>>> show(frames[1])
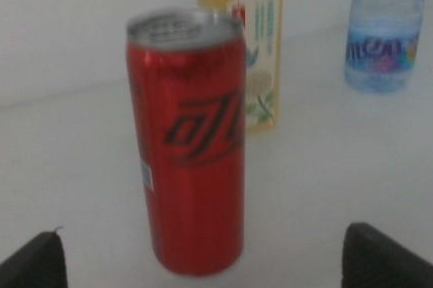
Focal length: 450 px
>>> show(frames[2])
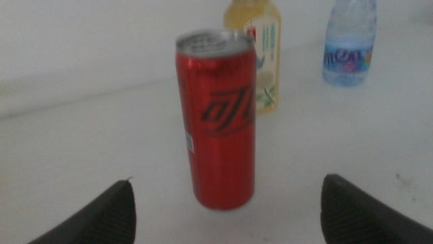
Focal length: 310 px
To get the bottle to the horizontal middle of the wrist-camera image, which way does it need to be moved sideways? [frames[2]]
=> left
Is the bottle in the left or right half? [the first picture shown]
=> right
